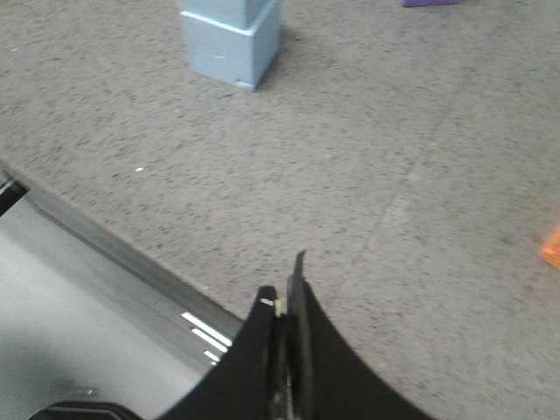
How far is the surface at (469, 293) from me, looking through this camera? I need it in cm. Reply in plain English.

From the lens, the surface at (469, 293) is about 29.4 centimetres away.

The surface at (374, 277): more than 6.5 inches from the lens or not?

Yep.

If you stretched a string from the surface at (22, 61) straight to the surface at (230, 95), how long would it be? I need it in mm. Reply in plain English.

The estimated distance from the surface at (230, 95) to the surface at (22, 61) is 188 millimetres.

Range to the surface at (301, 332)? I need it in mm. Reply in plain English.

The distance from the camera to the surface at (301, 332) is 88 millimetres.

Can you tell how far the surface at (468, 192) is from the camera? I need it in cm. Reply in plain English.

The surface at (468, 192) lies at roughly 33.4 centimetres from the camera.

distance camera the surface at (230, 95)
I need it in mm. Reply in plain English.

The distance between the lens and the surface at (230, 95) is 374 millimetres.

